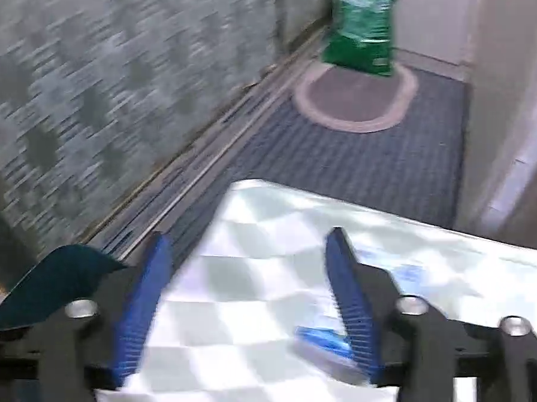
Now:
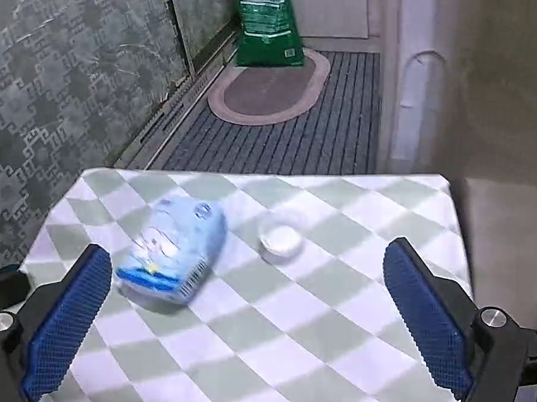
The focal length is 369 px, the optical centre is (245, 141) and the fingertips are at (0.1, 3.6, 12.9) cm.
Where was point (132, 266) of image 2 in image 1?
[319, 326]
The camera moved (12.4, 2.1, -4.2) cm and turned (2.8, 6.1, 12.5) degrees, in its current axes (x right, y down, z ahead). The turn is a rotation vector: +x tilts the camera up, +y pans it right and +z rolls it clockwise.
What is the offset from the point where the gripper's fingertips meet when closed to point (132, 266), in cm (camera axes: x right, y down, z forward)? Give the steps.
Match in image 1: (319, 326)
Lens distortion: too large to triangulate
Estimated depth: about 23.1 cm
Right of the camera: about -7.7 cm
Down from the camera: about 8.5 cm
Offset = (right, down, depth) - fingertips = (-7.7, 8.5, 23.1) - (0.1, 3.6, 12.9) = (-7.8, 4.9, 10.2) cm
Between the fingers? no
